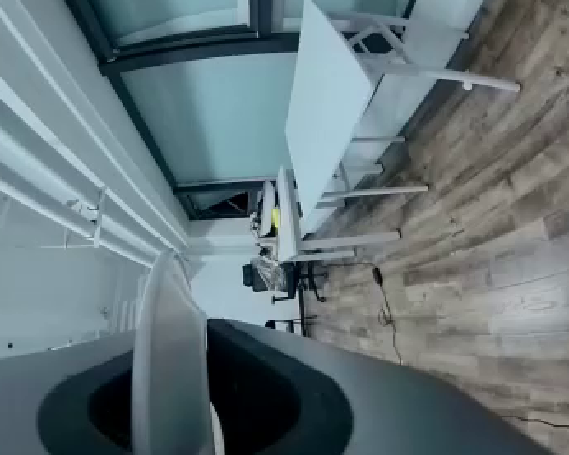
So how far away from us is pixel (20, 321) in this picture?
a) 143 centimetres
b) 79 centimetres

a

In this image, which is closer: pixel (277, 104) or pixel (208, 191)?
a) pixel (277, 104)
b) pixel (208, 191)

a

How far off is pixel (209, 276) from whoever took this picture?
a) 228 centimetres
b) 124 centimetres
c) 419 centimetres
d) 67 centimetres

c

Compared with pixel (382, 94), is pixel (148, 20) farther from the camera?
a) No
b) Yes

a

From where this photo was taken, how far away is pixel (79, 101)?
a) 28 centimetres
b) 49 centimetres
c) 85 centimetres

c

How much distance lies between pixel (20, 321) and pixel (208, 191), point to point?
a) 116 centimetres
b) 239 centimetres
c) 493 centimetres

b

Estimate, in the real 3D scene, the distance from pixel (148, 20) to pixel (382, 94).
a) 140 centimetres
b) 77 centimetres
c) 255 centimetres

a

